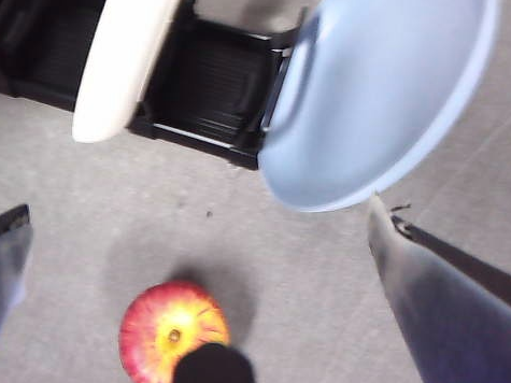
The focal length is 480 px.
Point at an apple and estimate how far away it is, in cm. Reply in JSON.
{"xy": [173, 317], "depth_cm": 30.4}
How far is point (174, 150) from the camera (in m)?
0.406
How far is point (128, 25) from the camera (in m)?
0.245
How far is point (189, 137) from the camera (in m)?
0.389
